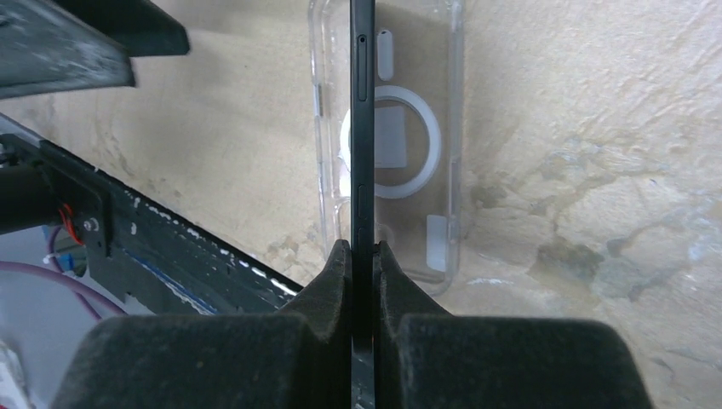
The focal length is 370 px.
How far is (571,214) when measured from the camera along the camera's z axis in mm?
154

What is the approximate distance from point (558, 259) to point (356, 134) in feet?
0.35

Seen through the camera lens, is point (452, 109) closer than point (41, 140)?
Yes

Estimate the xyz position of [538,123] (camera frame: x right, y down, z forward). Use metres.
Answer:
(0.070, -0.036, 0.151)

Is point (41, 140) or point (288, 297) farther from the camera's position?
point (41, 140)

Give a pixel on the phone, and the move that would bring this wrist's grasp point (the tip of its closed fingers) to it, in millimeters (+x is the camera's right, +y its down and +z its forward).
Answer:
(361, 128), offset (0, -42, -30)

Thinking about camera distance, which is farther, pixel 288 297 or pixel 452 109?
pixel 288 297

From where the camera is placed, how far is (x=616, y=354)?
33mm

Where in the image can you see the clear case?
(426, 102)

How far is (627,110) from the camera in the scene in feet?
0.45

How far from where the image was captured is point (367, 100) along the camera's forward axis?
0.12 m

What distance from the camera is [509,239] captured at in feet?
0.56

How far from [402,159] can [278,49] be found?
9.5 cm

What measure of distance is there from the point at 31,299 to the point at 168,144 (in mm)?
453

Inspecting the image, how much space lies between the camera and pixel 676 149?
0.432 ft

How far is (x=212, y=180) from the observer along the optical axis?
26.4 cm

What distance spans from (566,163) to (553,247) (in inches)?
1.47

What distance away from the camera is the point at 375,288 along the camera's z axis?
9.5 centimetres

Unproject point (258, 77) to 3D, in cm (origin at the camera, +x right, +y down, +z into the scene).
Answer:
(-6.5, -7.9, 21.8)
